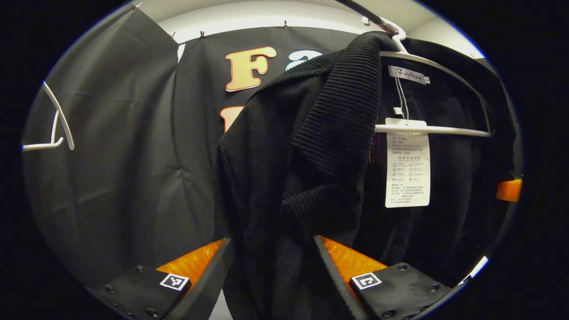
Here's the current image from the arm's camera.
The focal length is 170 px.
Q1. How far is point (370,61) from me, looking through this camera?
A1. 0.095 metres

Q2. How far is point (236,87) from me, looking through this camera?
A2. 0.825 metres

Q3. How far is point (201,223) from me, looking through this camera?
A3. 0.860 metres

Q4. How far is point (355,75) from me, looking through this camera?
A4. 0.101 metres

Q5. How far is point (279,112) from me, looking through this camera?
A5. 0.146 metres

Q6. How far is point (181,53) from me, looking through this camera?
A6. 0.857 metres

